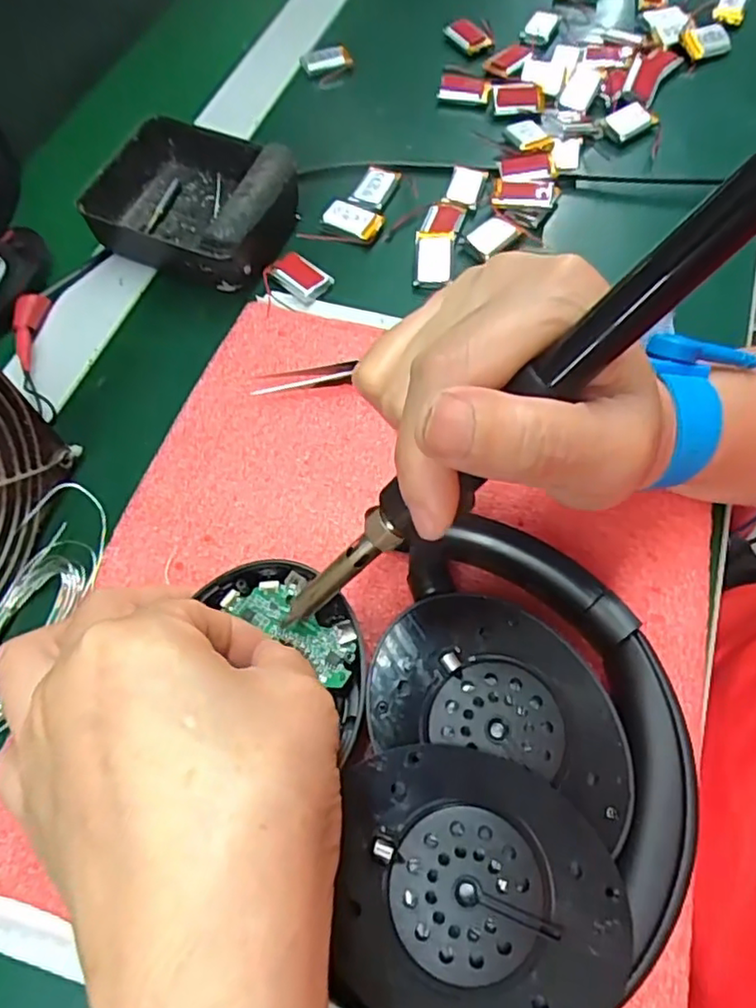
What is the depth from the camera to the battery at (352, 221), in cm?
34.2
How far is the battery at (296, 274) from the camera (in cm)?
32.7
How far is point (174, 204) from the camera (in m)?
0.31
